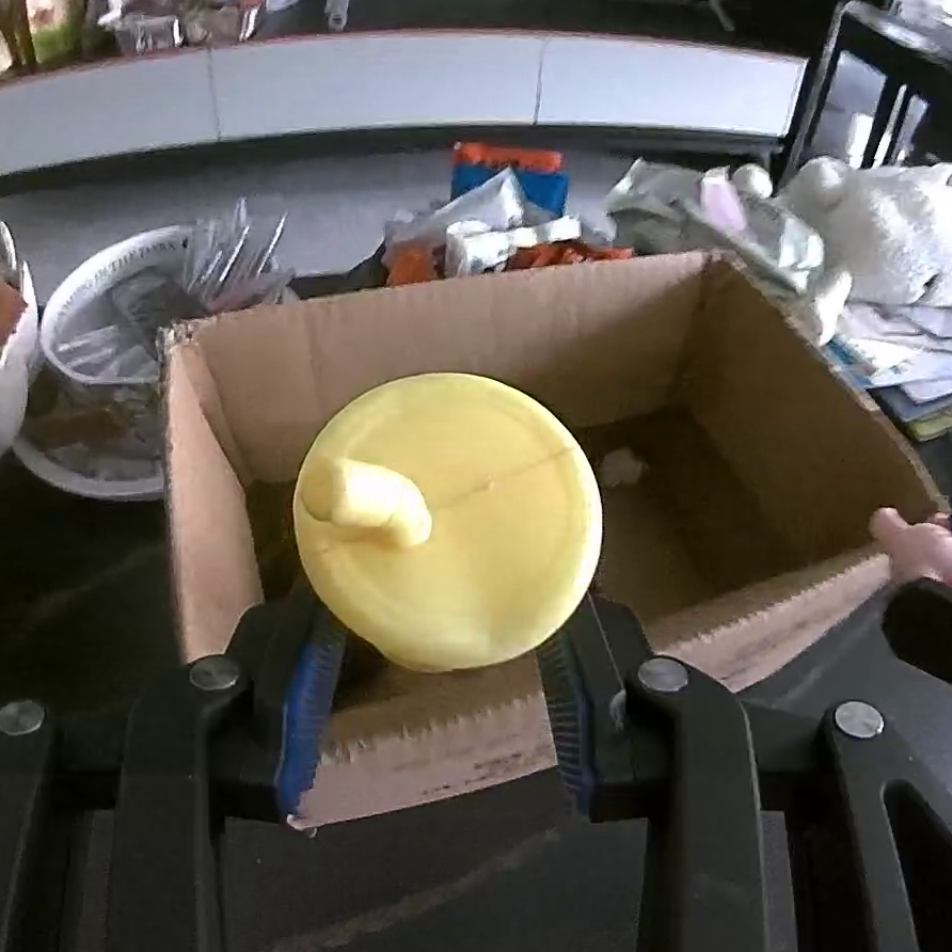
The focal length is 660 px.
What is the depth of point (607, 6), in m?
1.35
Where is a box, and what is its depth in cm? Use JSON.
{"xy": [756, 321], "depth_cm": 25.0}
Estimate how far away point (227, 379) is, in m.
0.23
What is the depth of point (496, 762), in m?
0.17
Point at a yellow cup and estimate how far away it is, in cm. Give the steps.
Position in the image: (449, 518)
Edges: (338, 410), (557, 629)
Size in the image = √((557 - 338)² + (629 - 410)²) = 310 px
Real size ≈ 4.3 cm
Depth = focal length · real size / size in the image = 660 · 4.3 / 310 = 9.2 cm
